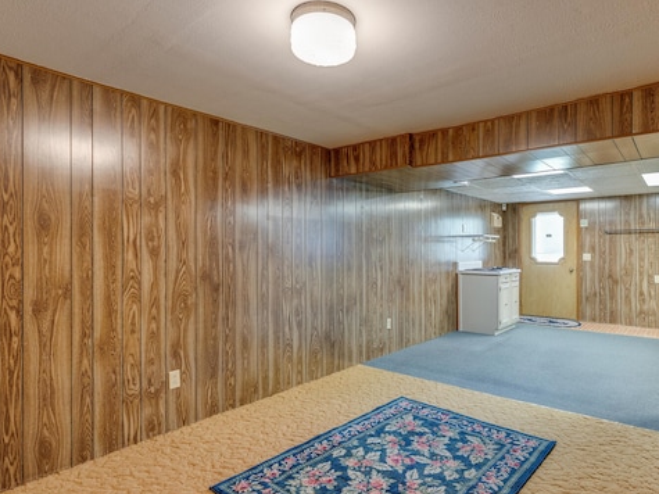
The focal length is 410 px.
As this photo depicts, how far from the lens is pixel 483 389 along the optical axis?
136 inches

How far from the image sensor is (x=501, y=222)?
24.2ft

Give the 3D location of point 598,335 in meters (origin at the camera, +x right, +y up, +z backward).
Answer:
(3.69, -1.21, -5.32)

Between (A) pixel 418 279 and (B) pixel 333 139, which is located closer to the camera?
(B) pixel 333 139

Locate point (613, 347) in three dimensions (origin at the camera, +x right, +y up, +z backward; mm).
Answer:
(3420, -1210, -4645)

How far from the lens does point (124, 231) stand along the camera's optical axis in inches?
106

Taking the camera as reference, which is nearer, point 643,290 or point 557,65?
point 557,65

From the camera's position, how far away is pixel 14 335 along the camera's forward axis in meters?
2.30

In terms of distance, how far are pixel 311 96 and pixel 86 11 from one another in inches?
47.5

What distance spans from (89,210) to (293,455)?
1.85 meters

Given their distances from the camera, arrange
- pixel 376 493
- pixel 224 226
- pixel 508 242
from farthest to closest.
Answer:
pixel 508 242, pixel 224 226, pixel 376 493

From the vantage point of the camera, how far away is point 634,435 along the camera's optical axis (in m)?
2.48

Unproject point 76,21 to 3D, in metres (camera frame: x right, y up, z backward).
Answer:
(-1.06, 0.95, -1.89)

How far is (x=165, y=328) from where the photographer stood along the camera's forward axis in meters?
2.86

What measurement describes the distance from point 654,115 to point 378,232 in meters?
2.81

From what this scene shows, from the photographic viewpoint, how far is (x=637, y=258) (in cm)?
596

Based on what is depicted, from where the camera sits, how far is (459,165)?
3301 millimetres

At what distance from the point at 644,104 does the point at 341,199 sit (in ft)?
8.45

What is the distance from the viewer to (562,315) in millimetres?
6659

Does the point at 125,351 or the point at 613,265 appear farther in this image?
the point at 613,265

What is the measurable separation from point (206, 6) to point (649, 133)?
8.06 ft

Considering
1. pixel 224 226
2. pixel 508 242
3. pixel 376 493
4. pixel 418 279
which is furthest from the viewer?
pixel 508 242

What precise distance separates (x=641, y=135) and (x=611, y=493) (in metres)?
1.99
